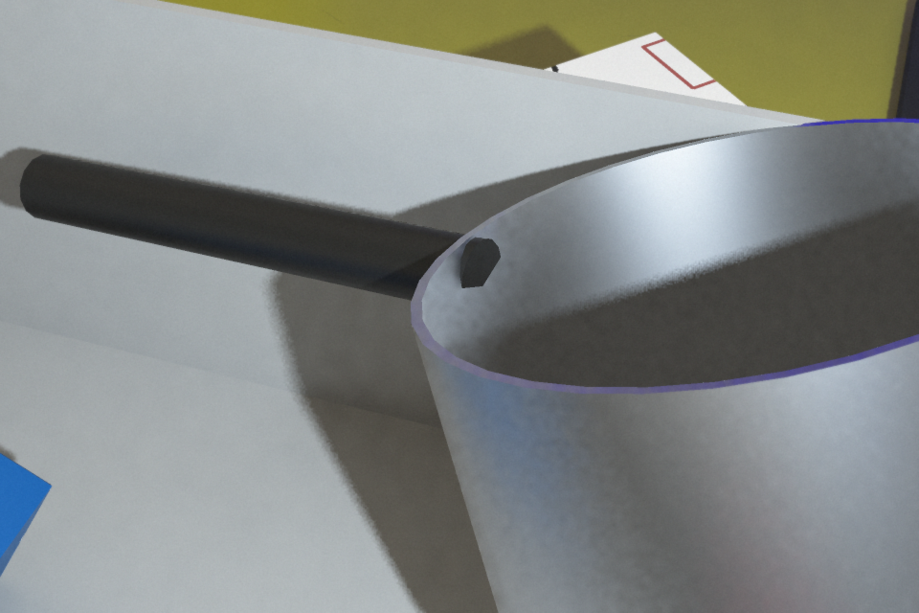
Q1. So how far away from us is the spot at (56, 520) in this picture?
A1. 0.583m

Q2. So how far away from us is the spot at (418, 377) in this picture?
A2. 0.601m

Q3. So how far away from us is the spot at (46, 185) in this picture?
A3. 0.525m

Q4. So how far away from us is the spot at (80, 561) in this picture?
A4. 0.569m

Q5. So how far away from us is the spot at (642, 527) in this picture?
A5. 0.350m

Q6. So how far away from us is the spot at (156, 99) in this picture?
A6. 0.555m

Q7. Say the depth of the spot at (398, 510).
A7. 0.584m

